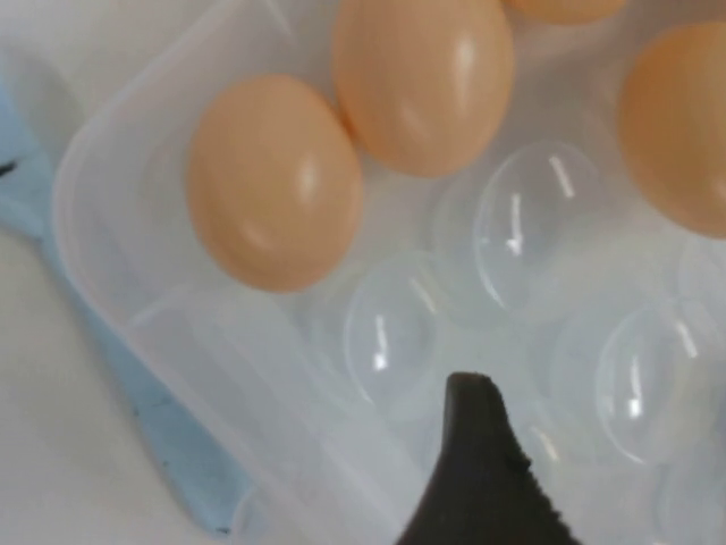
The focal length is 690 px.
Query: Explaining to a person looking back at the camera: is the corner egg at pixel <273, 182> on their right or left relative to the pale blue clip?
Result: left
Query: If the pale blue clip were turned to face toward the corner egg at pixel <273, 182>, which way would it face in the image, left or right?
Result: right
